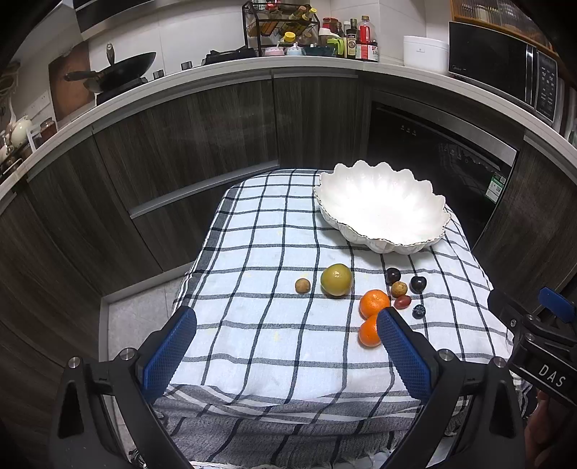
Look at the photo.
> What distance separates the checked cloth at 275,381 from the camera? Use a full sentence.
The checked cloth at 275,381 lies at roughly 24.1 centimeters from the camera.
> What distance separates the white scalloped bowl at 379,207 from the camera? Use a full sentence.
The white scalloped bowl at 379,207 lies at roughly 47.1 centimeters from the camera.
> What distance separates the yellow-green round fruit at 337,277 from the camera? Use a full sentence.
The yellow-green round fruit at 337,277 lies at roughly 30.7 centimeters from the camera.
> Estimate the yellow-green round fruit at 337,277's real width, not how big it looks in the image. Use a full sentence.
A gripper closing on the yellow-green round fruit at 337,277 needs an opening of about 4.6 centimeters.
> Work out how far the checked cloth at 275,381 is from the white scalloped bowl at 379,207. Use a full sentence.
Taking depth into account, the checked cloth at 275,381 and the white scalloped bowl at 379,207 are 41.3 centimeters apart.
